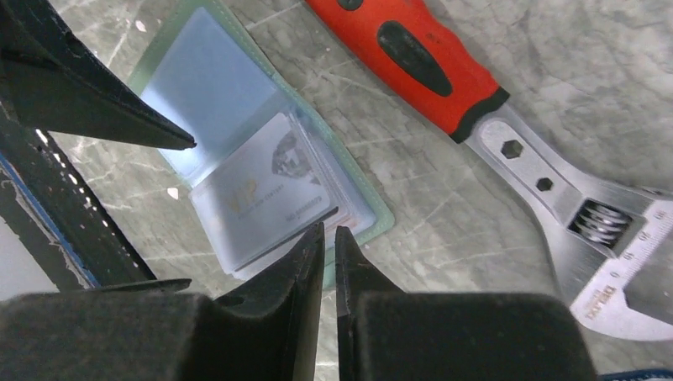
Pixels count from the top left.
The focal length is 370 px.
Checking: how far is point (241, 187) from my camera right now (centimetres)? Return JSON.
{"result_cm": 20.4}

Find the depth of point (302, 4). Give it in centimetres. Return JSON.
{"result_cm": 17.9}

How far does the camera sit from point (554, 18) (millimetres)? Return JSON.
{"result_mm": 143}

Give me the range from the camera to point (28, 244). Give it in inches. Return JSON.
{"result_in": 13.3}

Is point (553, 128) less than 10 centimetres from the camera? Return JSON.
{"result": false}

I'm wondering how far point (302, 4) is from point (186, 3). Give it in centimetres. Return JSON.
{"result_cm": 6.8}

